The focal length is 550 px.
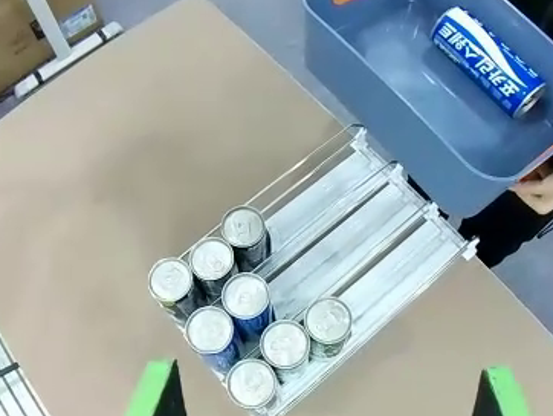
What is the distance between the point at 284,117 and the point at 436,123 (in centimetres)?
31.7

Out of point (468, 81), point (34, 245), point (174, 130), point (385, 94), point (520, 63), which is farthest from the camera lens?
point (174, 130)

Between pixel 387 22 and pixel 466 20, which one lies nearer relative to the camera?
pixel 466 20

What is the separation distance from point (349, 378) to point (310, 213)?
23.3cm

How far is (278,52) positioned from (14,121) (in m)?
1.30

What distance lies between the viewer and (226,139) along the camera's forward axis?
82.9 centimetres

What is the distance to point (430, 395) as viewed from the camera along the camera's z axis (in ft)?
2.16

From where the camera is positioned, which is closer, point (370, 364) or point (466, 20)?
point (466, 20)

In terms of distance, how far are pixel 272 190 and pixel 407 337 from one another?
280 millimetres

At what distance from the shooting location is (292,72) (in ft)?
6.45

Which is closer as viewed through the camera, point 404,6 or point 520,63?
point 520,63

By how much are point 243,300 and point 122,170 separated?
345 mm

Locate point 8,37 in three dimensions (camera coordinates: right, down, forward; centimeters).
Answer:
(-97.6, -61.6, 176.9)

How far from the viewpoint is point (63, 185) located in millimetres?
812

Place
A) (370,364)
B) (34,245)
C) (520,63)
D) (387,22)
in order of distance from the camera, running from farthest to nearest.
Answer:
1. (34,245)
2. (370,364)
3. (387,22)
4. (520,63)

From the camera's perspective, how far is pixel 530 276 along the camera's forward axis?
1.65 metres

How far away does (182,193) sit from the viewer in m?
0.80

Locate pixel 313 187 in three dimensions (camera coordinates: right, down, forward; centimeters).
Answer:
(5.3, -2.9, 78.3)

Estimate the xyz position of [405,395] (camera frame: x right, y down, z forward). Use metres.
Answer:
(0.163, 0.239, 0.661)

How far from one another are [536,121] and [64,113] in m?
0.71

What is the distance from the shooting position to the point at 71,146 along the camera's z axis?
84.0 centimetres

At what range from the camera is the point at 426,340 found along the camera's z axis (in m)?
0.69

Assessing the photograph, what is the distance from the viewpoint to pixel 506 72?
518mm
